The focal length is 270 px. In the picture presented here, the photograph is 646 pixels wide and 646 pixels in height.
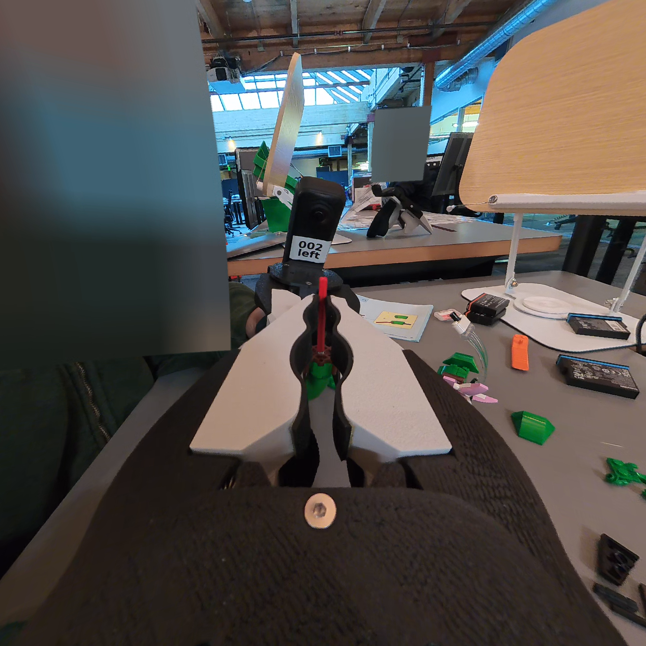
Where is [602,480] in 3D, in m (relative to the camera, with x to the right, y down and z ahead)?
(0.199, 0.112, 0.193)

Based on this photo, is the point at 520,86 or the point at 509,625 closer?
the point at 509,625

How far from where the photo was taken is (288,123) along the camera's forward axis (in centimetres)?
55.9

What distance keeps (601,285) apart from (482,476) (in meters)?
0.67

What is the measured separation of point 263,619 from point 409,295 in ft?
1.74

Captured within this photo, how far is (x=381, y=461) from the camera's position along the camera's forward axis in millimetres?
67

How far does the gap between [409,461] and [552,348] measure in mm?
384

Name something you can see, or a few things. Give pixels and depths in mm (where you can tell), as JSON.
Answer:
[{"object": "red rod", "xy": [321, 325]}, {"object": "booklet", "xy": [395, 320], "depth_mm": 436}]

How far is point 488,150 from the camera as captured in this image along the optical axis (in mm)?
433

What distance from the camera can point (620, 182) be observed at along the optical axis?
0.32 m

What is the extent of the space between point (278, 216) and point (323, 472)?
2.715 feet

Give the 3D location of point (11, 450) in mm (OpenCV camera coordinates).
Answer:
(-208, 85, 181)

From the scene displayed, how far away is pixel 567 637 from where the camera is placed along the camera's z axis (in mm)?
37

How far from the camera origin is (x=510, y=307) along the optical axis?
0.44 meters

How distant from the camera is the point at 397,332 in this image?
400mm

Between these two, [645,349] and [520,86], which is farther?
[520,86]

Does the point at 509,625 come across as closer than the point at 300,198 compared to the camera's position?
Yes

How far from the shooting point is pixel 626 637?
0.13m
